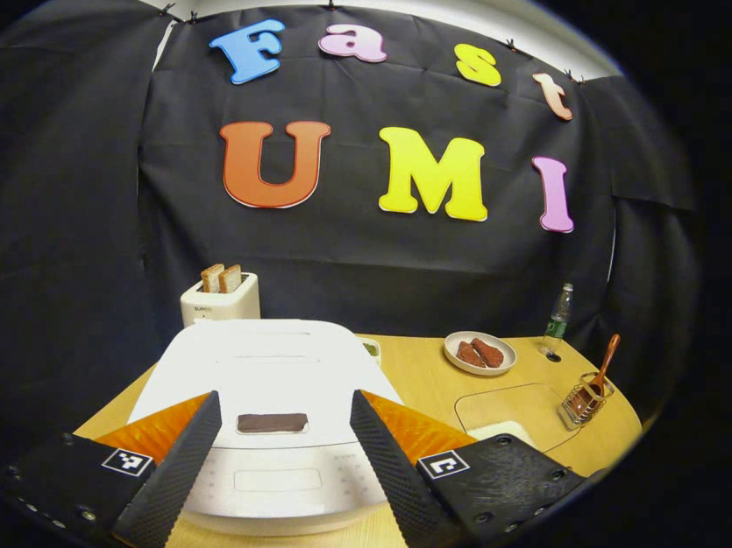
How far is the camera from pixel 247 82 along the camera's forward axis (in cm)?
57.6

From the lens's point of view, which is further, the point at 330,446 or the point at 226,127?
the point at 226,127

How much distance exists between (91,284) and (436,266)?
940 millimetres

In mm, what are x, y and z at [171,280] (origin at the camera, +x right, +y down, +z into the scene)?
(-554, 21, 662)

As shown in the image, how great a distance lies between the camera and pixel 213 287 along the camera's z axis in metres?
0.461

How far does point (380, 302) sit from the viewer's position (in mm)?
783

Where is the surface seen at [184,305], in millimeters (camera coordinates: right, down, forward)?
(-307, 64, 402)

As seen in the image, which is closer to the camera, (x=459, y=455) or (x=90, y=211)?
(x=459, y=455)

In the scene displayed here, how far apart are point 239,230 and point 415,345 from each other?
0.560m

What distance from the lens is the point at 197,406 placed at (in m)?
0.109

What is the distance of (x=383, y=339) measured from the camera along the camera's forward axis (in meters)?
0.685

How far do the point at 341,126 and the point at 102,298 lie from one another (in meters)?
0.839

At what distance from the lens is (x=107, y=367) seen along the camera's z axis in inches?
19.45

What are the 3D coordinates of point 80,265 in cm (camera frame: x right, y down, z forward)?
(-68.4, -2.8, 41.2)

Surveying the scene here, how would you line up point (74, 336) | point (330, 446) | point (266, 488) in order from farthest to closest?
point (74, 336), point (330, 446), point (266, 488)

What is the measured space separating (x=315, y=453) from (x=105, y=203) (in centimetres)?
77.6

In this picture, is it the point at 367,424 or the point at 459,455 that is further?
the point at 367,424

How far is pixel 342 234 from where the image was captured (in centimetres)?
72.3

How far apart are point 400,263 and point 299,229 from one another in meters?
0.290

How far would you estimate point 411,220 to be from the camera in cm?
73.8

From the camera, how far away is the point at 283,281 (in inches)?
28.52

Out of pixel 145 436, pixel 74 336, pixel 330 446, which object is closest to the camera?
pixel 145 436

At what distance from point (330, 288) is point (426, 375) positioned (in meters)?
0.370
